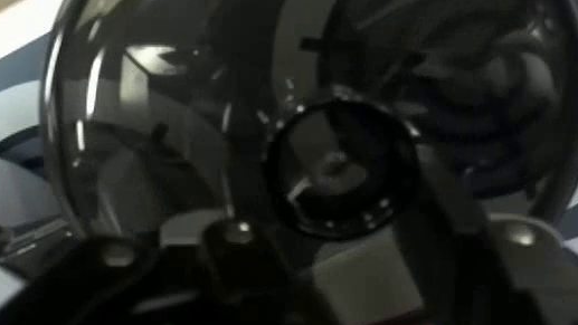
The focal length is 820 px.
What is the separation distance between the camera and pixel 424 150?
0.166m

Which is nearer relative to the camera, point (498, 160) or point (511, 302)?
point (511, 302)

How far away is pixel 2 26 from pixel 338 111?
4.18 inches

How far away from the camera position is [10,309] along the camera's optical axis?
10.5 centimetres

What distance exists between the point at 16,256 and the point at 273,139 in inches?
3.28

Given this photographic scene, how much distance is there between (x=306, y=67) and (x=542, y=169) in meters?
0.057

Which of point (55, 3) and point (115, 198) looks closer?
point (115, 198)

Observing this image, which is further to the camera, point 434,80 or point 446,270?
point 434,80

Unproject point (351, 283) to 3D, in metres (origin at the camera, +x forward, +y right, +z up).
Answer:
(0.179, 0.013, -0.025)

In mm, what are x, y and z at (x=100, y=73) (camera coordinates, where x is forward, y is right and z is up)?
(164, -39, 18)

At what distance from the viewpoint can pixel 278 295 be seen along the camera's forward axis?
10.6 centimetres

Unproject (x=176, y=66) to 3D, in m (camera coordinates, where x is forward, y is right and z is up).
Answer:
(0.164, -0.023, 0.019)

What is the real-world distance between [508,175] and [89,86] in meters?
0.091

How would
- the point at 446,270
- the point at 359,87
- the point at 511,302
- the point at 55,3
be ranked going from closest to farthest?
the point at 511,302 → the point at 446,270 → the point at 359,87 → the point at 55,3

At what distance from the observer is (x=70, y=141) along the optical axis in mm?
170

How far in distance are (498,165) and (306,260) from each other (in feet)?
0.150

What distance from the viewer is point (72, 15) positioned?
0.160 m

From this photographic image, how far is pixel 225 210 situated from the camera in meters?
0.174

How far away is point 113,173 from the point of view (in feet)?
0.566

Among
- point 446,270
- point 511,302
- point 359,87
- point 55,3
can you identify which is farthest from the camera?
point 55,3

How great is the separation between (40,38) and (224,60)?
77 millimetres

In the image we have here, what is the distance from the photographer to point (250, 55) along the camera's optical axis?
0.539 feet

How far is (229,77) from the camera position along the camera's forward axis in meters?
0.165
